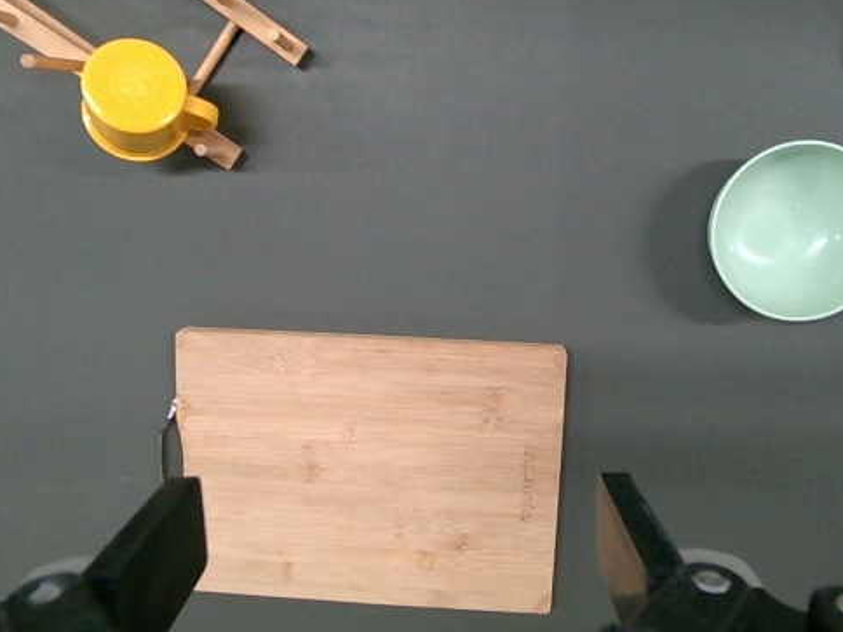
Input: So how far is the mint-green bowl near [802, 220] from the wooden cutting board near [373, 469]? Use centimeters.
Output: 41.1 centimeters
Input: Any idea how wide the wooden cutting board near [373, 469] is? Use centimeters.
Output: 32.7 centimeters
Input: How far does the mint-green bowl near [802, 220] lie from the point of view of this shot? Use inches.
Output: 21.3 inches
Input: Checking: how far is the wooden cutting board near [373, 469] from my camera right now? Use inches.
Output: 22.8 inches
